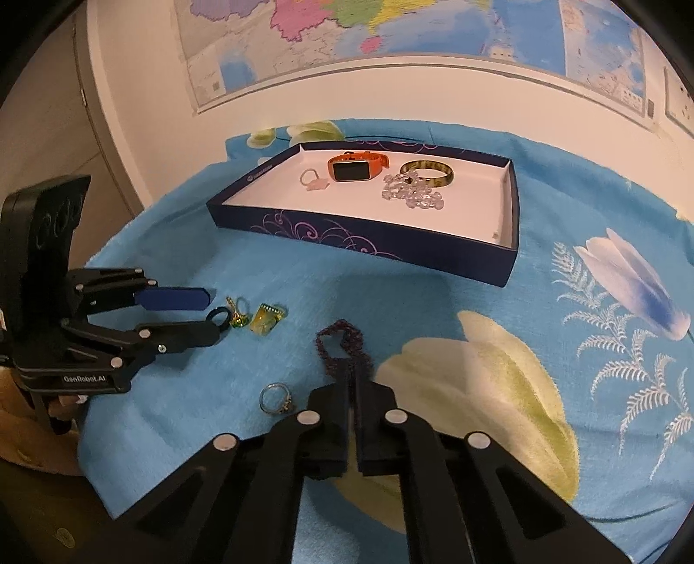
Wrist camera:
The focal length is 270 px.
The depth of the surface at column 221, row 467 is 5 cm.
The distance between the lens and the surface at column 148, row 284 is 16 cm.
Ranking the surface at column 322, row 156 and the surface at column 262, row 389 by depth, the farther comes out as the surface at column 322, row 156.
Straight-line distance, the surface at column 256, row 272 to the surface at column 322, row 156: 24 cm.
Comparing the surface at column 138, row 354 and the surface at column 372, row 125, the more distant object is the surface at column 372, row 125.
distance from the surface at column 138, row 354 to the surface at column 221, row 467 is roughly 10 cm
